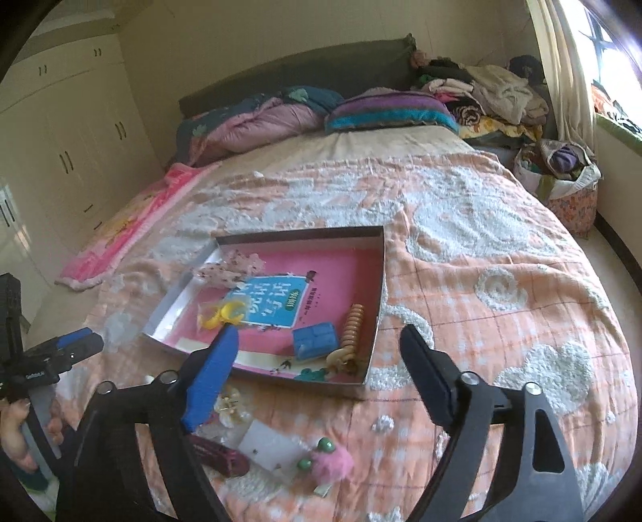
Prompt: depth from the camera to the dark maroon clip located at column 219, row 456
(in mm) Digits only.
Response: 165

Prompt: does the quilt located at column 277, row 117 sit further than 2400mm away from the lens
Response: no

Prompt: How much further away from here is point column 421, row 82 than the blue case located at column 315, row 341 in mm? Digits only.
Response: 976

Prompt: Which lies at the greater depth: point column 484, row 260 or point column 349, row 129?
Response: point column 349, row 129

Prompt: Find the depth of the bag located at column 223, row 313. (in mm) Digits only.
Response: 299

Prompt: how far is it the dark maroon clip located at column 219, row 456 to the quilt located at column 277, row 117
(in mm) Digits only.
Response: 1381

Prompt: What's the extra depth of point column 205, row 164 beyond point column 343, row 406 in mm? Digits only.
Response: 1057

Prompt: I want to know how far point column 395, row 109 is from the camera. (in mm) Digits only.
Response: 926

